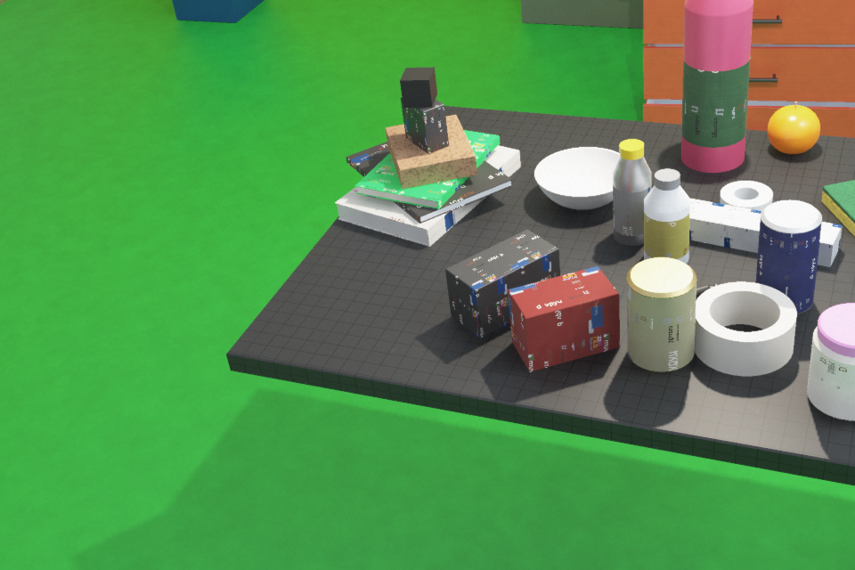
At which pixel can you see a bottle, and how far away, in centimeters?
(666, 218), 135.9 centimeters

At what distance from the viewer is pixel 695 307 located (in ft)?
3.993

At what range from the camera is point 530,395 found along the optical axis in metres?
1.240

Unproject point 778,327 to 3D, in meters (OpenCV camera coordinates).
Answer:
(0.380, 0.046, 1.213)

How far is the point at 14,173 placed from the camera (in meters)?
3.577

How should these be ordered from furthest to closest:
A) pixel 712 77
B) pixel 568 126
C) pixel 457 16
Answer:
pixel 457 16 > pixel 568 126 > pixel 712 77

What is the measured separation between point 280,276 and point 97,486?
0.785 meters

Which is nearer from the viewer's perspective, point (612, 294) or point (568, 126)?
point (612, 294)

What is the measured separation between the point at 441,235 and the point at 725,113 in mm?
420

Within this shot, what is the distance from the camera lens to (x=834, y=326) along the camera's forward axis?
112.5cm

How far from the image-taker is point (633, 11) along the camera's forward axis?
3911 millimetres

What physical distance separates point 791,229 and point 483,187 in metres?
0.453

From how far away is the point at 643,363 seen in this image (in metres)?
1.245

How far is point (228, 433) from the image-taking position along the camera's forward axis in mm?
2446

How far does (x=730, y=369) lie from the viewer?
1.227 m

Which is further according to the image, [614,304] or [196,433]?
[196,433]

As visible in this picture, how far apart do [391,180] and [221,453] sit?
1.050m

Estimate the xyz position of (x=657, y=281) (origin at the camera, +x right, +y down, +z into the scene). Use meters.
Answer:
(0.246, -0.003, 1.200)
